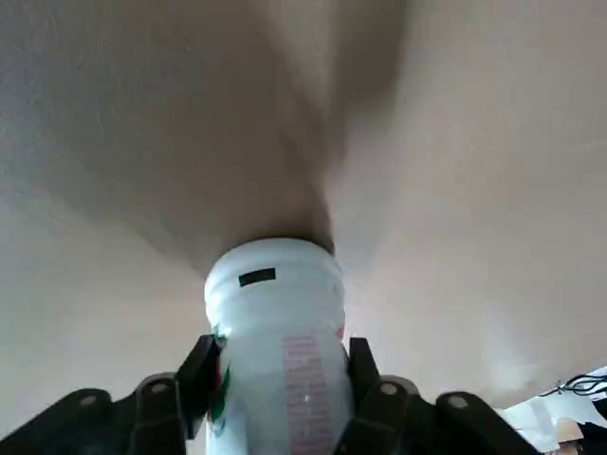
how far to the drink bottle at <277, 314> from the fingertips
The gap is 2.9 cm.

